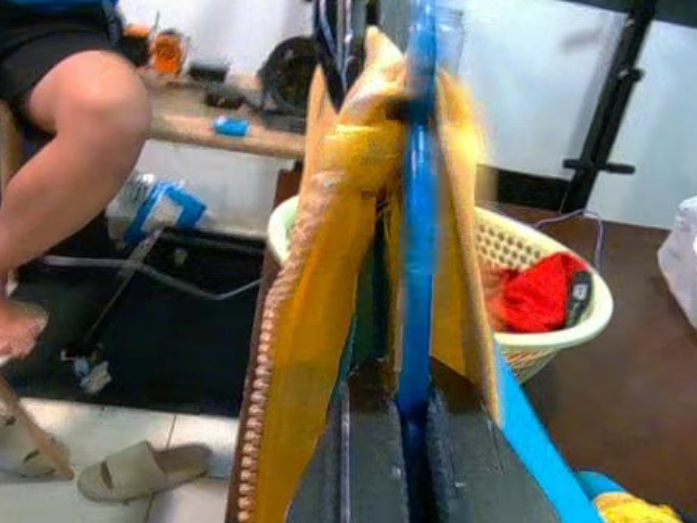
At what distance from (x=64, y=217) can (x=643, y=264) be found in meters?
0.818

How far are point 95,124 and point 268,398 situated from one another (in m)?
0.894

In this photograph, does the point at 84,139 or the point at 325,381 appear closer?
the point at 325,381

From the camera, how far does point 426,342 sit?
8.5 cm

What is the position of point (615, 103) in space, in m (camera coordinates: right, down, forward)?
(0.605, -0.357, 1.467)

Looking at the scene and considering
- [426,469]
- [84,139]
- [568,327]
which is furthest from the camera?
[84,139]

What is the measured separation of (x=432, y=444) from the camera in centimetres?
7.6

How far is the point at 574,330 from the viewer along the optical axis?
1.553 feet

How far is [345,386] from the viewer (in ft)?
0.271

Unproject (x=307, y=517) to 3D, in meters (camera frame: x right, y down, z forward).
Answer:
(-0.004, 0.027, 0.067)

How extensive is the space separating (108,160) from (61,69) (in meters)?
0.143

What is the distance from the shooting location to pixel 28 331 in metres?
1.021

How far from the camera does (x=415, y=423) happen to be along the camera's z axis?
0.084 m

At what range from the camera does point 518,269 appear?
0.652 m

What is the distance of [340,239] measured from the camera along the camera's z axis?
12.0 cm

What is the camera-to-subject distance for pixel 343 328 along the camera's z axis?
12.7 cm

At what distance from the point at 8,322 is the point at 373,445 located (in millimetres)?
1060

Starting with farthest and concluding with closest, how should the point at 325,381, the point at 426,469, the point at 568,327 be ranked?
the point at 568,327 → the point at 325,381 → the point at 426,469

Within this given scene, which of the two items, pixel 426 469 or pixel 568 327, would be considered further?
pixel 568 327

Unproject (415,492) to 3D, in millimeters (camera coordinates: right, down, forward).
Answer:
(8, 29, 78)

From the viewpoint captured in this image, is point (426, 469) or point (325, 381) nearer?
point (426, 469)

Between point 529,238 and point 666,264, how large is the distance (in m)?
0.241

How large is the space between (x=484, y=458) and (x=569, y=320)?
481 millimetres
